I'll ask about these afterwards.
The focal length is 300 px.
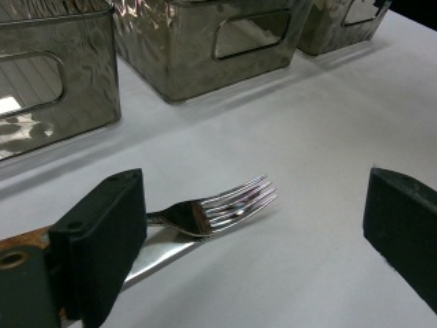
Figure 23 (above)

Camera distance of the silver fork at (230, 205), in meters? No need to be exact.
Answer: 0.18 m
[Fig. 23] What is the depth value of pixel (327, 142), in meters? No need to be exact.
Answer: 0.23 m
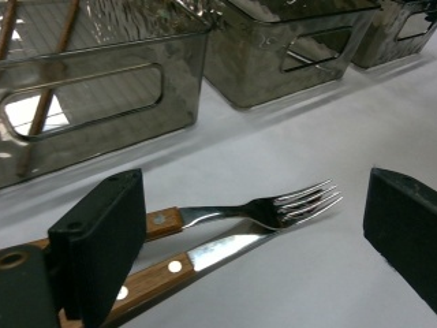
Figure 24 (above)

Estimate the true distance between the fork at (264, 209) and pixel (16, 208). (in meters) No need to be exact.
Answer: 0.14 m
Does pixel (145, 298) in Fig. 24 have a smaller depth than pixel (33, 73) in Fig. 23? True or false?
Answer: True
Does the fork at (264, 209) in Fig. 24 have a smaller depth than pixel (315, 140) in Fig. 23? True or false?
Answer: True
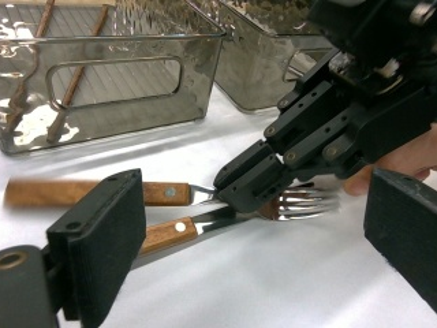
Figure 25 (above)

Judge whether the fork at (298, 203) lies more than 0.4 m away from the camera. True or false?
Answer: False
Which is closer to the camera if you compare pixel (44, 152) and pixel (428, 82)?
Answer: Pixel (428, 82)
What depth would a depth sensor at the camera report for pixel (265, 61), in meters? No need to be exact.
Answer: 0.25 m
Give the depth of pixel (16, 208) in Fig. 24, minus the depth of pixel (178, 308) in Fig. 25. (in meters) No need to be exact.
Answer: 0.02 m
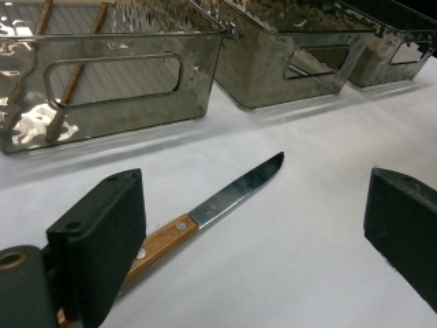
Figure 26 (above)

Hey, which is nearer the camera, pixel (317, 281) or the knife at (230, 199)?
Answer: Pixel (317, 281)
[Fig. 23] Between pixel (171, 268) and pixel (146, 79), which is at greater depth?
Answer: Pixel (146, 79)
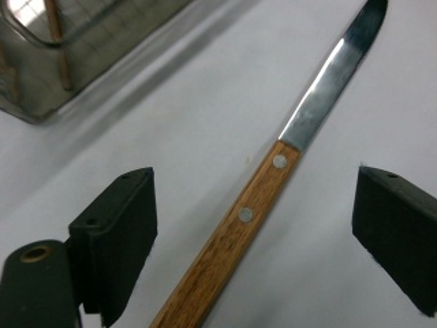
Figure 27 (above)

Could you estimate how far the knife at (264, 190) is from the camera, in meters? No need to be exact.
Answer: 0.12 m
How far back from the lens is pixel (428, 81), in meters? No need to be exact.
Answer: 0.14 m
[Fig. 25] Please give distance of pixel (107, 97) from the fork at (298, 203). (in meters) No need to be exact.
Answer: 0.18 m
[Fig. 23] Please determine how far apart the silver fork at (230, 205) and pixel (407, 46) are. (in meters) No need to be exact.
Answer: 0.40 m
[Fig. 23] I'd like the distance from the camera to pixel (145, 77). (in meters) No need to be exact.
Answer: 0.24 m
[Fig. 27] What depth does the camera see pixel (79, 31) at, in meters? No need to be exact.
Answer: 0.12 m
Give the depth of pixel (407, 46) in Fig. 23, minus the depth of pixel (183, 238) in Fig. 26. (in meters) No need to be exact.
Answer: 0.24 m
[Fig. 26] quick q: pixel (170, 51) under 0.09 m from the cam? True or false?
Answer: False
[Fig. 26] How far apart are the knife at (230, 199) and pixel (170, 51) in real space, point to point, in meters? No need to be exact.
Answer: 0.10 m
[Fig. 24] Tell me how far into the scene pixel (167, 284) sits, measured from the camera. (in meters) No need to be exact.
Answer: 0.14 m
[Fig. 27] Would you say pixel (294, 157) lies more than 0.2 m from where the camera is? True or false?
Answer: False
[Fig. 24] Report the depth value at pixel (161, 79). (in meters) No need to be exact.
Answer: 0.18 m
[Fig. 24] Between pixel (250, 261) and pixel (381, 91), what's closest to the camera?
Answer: Pixel (250, 261)
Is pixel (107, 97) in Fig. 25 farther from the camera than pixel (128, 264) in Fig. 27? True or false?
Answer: True
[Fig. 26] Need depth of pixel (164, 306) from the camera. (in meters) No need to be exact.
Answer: 0.14 m
